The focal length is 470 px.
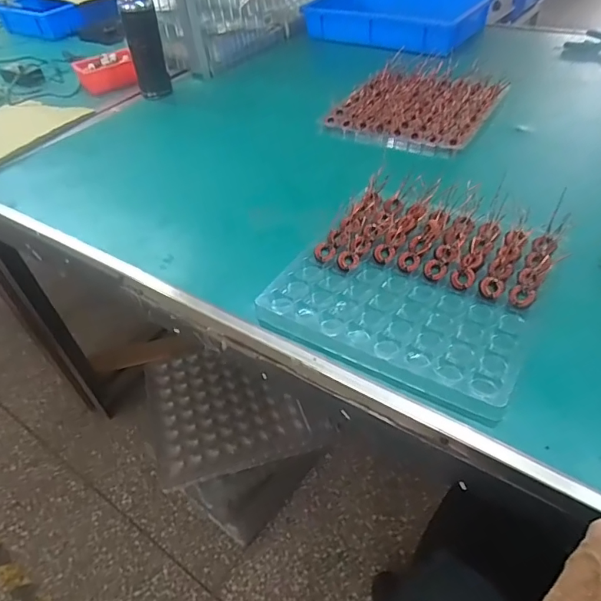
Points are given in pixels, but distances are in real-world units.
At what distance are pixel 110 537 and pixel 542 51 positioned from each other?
148.1cm

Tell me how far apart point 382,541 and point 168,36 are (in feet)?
4.20

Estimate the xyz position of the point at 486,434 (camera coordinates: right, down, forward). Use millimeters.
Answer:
(172, 123, 431)

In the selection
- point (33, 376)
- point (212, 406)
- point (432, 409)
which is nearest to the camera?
point (432, 409)

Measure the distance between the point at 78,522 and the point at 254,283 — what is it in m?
0.88

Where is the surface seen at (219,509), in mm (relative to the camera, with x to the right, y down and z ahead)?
(-161, 416, 930)

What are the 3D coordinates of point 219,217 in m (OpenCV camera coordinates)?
(-0.123, -0.126, 0.714)

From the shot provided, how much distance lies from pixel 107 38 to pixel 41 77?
1.029ft

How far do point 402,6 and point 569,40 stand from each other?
1.324ft

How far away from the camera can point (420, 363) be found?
18.84 inches

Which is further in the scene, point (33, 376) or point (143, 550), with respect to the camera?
point (33, 376)

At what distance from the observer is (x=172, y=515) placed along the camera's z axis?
1093mm

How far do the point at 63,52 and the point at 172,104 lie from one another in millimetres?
491

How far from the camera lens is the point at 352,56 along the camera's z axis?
106.4 centimetres

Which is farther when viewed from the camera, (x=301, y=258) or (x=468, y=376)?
(x=301, y=258)

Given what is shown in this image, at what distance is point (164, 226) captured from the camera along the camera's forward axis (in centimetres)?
69.7

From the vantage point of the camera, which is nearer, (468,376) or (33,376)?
(468,376)

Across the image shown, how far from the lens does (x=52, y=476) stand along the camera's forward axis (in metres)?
1.19

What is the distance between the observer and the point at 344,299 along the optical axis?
0.55 metres

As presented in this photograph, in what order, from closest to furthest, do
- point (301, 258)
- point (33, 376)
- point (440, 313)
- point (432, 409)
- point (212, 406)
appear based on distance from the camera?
point (432, 409) < point (440, 313) < point (301, 258) < point (212, 406) < point (33, 376)

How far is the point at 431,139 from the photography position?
789mm

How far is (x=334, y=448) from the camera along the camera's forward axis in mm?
1179

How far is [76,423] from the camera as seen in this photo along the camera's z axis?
50.77 inches
